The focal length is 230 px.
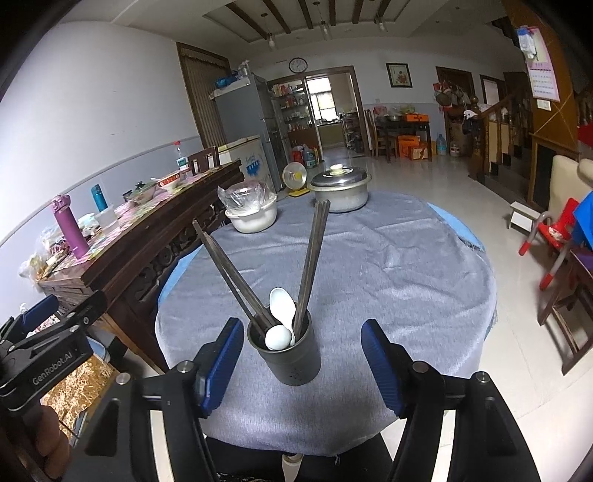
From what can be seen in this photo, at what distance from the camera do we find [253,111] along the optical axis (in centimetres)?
254.6

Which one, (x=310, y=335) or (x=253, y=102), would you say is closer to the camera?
(x=310, y=335)

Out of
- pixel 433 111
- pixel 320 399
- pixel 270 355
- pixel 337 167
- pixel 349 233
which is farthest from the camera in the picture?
pixel 433 111

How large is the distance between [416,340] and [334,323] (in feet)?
0.46

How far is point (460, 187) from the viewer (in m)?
2.22

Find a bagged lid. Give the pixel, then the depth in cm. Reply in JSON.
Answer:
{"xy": [252, 211], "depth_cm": 67.8}

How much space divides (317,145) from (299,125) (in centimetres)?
58.9

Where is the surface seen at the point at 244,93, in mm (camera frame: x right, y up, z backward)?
(-753, 2272, -2395)

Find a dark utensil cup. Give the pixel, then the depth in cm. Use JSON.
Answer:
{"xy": [291, 358], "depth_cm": 24.5}

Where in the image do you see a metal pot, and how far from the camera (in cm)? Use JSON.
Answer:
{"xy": [341, 189], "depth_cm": 65.0}

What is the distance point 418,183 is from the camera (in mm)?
2493

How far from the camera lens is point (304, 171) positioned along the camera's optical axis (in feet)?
9.20

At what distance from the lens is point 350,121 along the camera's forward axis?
420.7 cm

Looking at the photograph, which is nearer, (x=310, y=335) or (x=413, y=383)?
(x=413, y=383)

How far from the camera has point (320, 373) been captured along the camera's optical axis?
302 millimetres

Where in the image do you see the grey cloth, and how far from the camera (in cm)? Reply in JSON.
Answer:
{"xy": [371, 267], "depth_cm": 47.1}

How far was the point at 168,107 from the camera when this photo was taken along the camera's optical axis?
1.67 meters

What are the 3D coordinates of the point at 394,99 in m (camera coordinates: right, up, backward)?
(1.939, 3.323, -3.519)

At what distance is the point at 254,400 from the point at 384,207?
25.71 inches

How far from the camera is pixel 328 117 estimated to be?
14.026ft

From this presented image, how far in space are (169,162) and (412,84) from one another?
15.457 ft
